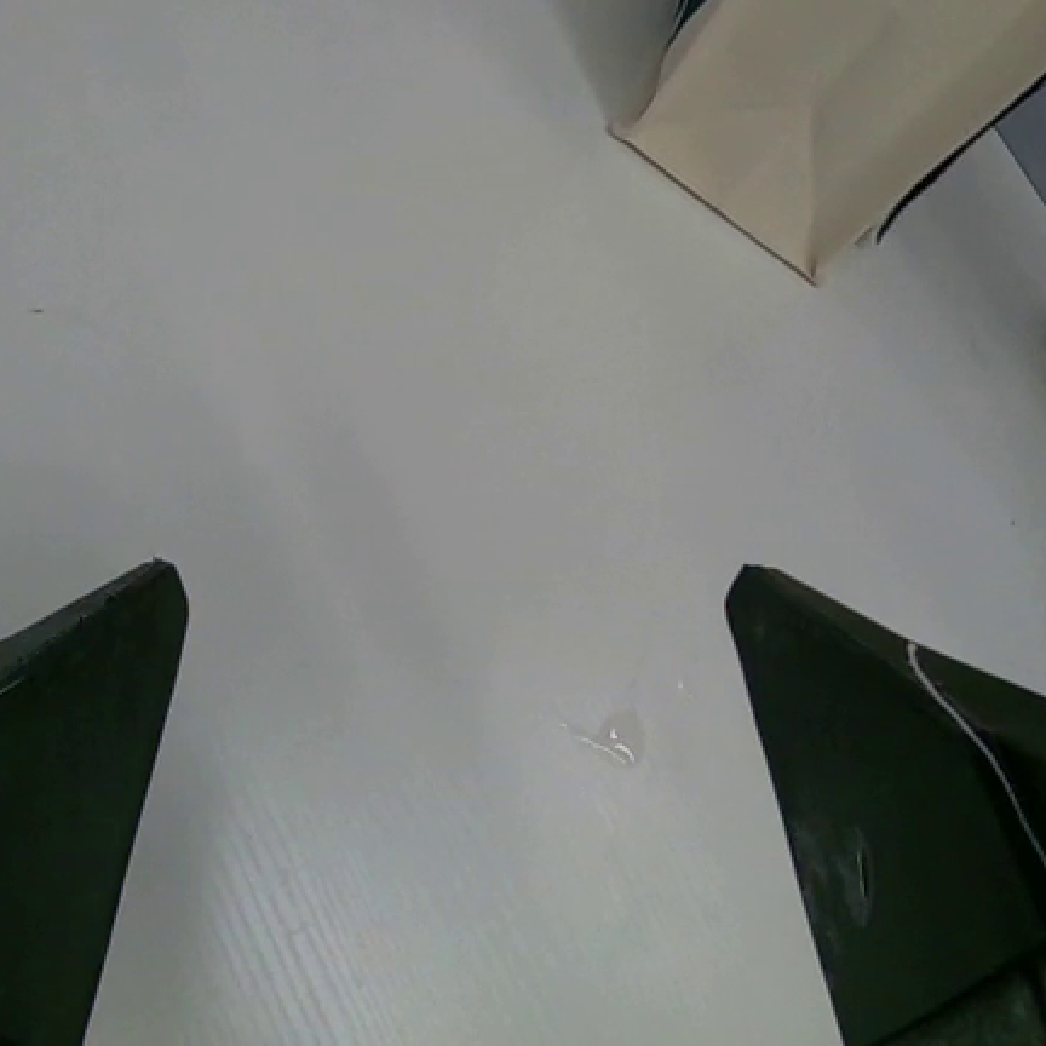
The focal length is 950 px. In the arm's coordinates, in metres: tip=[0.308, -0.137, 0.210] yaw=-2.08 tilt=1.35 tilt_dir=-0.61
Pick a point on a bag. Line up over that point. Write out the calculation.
Bag: pixel (863, 27)
Going straight down, the gripper lands at: (229, 778)
Error right in the picture: about 0.234 m
Error up in the picture: about 0.344 m
Picture right, in the arm's axes = (cos(yaw), sin(yaw)) = (cos(-2.08), sin(-2.08)) = (-0.487, -0.873)
Picture up, in the arm's axes = (-sin(yaw), cos(yaw)) = (0.873, -0.487)
Move = error right * picture right + error up * picture up = 0.234 * (-0.487, -0.873) + 0.344 * (0.873, -0.487) = (0.186, -0.372) m
Target = tip + move = (0.308, -0.137) + (0.186, -0.372) = (0.494, -0.509) m
Distance to move = sqrt(0.186^2 + (-0.372)^2) = 0.416 m
Lined up before moving (within 0.02 m)? 0.416 >= 0.02, so no
